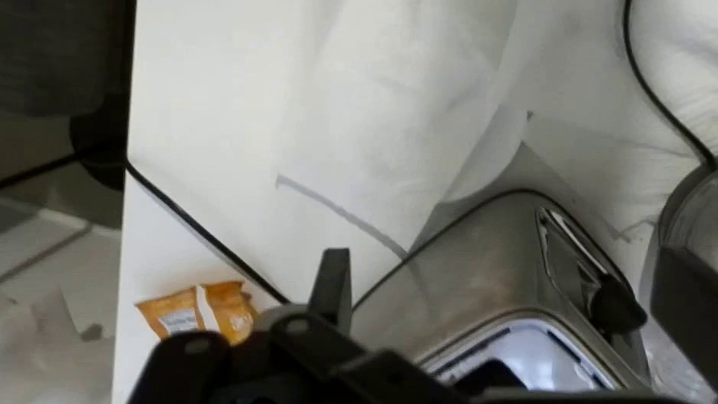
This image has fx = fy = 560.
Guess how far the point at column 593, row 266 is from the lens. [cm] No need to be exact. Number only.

43

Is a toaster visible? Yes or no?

Yes.

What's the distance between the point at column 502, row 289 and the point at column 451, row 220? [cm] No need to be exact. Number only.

16

